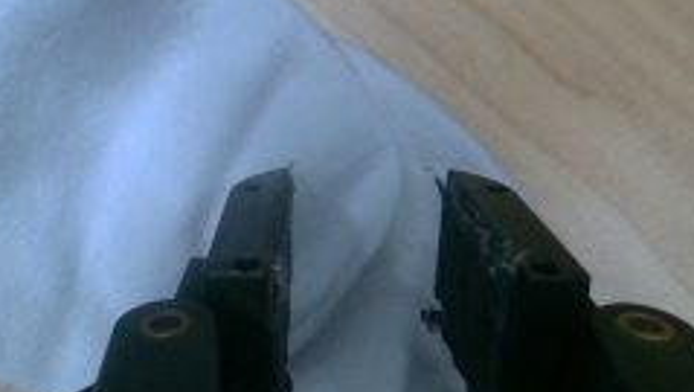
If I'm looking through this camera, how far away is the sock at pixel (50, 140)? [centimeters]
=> ~10.2 cm
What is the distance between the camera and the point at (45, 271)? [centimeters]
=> ~10.9 cm
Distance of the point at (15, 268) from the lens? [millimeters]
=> ~114 mm
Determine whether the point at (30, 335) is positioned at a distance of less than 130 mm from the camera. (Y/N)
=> Y
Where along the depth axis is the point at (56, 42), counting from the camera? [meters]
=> ~0.102 m
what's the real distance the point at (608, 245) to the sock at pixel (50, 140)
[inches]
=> ~4.3 in
